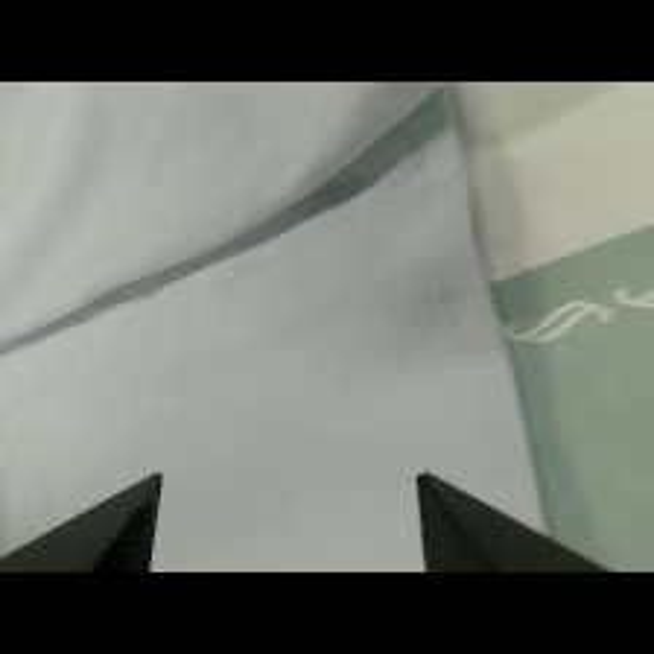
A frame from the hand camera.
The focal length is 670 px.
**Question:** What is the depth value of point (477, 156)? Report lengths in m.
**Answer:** Along the camera's viewing axis, point (477, 156) is 0.217m out.

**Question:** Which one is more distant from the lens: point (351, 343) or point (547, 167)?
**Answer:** Of point (351, 343) and point (547, 167), the one with the larger depth is point (351, 343).

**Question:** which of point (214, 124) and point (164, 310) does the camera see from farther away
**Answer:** Given point (214, 124) and point (164, 310), the farther one from the lens is point (164, 310).

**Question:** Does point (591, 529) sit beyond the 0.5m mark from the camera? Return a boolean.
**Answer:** false

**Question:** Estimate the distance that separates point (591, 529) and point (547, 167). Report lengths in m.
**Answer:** The distance of point (591, 529) from point (547, 167) is about 0.118m.

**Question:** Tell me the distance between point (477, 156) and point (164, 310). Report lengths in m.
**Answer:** In the real scene, point (477, 156) and point (164, 310) are separated by 0.172m, point to point.

